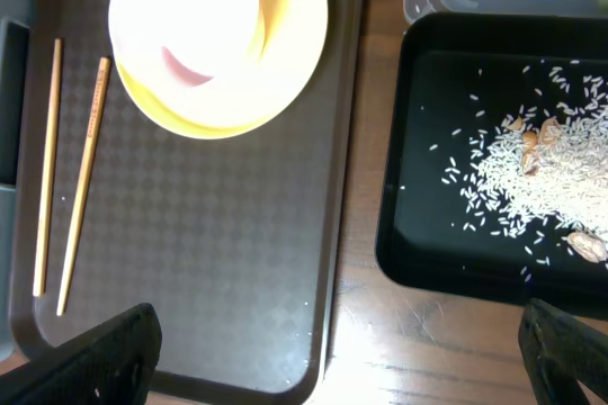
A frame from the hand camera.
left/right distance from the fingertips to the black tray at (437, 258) right by 3.1 inches
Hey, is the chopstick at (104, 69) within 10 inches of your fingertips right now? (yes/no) no
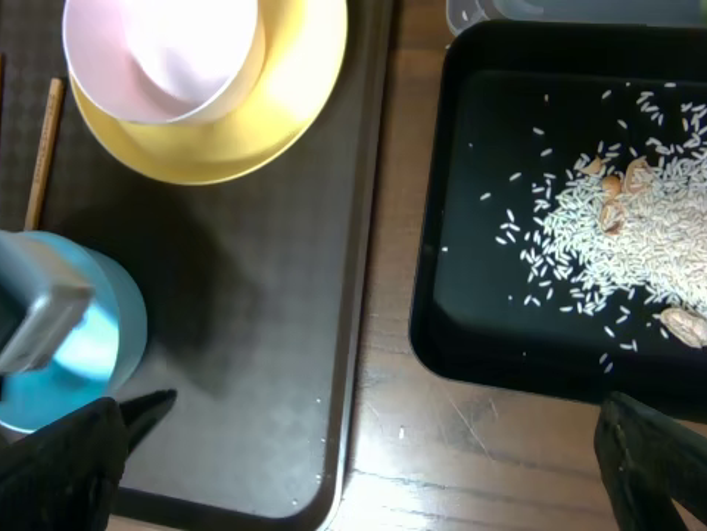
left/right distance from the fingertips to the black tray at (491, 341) right by 3.2 inches
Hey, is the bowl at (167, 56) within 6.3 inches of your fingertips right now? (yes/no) no
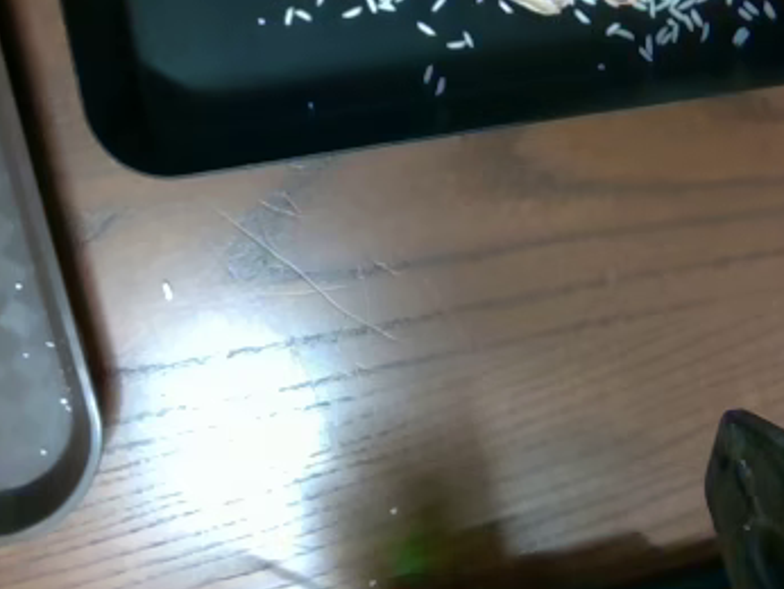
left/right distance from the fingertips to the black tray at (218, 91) left by 1.6 inches
